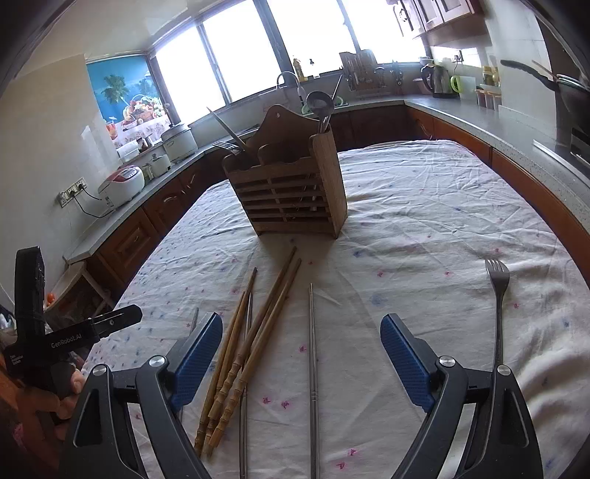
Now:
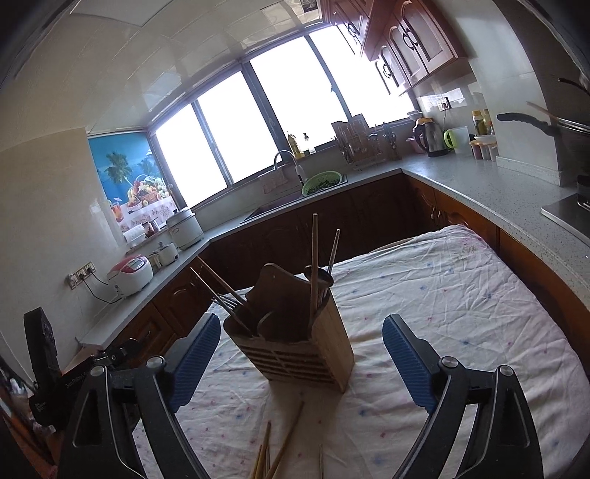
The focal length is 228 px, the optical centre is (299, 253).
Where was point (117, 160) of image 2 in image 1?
[114, 82]
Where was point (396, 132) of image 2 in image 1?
[404, 71]
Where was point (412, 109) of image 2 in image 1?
[424, 55]
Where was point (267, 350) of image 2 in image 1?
[264, 181]
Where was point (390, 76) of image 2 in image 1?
[406, 20]
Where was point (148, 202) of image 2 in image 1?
[143, 120]
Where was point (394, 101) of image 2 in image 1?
[407, 44]
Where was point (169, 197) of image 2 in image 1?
[164, 115]
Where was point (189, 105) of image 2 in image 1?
[193, 28]
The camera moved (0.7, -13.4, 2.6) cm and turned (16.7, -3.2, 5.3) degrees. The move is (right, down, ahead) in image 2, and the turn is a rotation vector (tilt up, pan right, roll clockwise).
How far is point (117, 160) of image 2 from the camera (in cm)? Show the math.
In image 1: (114, 82)
Lens distortion: too large to triangulate
Depth by eye: about 153.5 cm
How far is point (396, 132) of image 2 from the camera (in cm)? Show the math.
In image 1: (404, 71)
Lens distortion: too large to triangulate
Depth by eye: about 144.6 cm
